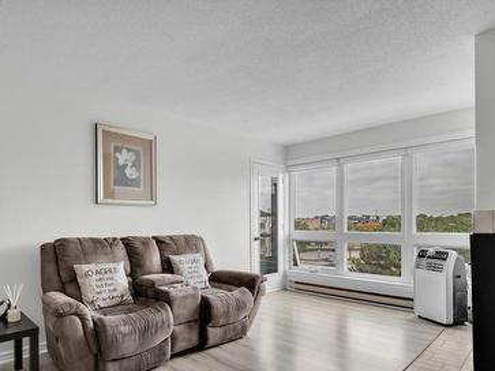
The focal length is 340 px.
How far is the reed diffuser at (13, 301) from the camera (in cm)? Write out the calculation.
Endpoints: (13, 284), (15, 322)
True size ≈ 27.3 cm
Size in the image = sqrt((15 - 13)^2 + (322 - 284)^2) = 38 px
Depth = focal length * true size / size in the image = 340 * 27.3 / 38 = 244.3 cm
